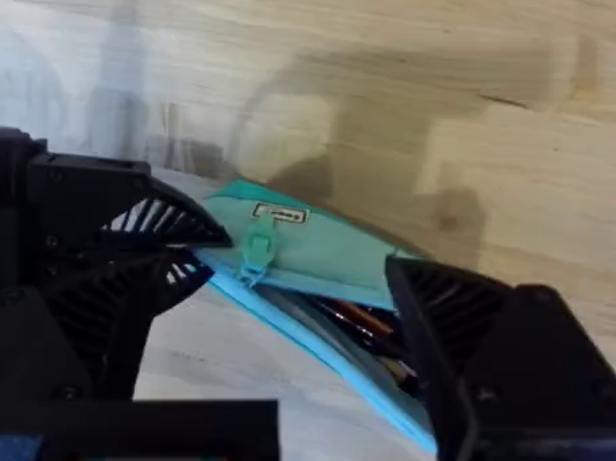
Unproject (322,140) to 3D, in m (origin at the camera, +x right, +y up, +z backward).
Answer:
(0.009, 0.061, -0.326)

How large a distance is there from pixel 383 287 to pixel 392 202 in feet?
0.31

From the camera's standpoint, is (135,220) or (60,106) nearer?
(135,220)

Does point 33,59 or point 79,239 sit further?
point 33,59

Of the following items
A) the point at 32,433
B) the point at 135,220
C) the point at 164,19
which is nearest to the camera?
the point at 32,433

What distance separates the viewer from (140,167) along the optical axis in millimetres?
221

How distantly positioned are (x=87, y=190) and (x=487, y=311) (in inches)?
6.56

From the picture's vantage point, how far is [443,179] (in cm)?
32.8

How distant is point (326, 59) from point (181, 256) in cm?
16.0

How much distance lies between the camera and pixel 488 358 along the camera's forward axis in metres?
0.12

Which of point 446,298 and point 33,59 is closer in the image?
point 446,298

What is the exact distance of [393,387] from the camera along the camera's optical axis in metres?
0.28

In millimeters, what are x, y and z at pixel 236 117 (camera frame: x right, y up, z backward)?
(-49, 77, -326)

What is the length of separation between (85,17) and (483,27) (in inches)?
10.30

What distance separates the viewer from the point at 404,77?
0.32 m

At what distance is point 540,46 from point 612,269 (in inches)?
6.03

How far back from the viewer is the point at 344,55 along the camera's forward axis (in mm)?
314

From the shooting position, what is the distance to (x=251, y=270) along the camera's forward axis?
0.785 feet

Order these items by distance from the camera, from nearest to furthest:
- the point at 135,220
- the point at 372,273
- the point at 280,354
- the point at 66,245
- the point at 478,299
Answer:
the point at 478,299 → the point at 66,245 → the point at 135,220 → the point at 372,273 → the point at 280,354

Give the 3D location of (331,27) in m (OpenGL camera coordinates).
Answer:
(0.015, 0.131, -0.310)

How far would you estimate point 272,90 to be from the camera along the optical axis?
321 millimetres

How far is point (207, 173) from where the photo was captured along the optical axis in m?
0.34

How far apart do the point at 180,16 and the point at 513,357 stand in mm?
292
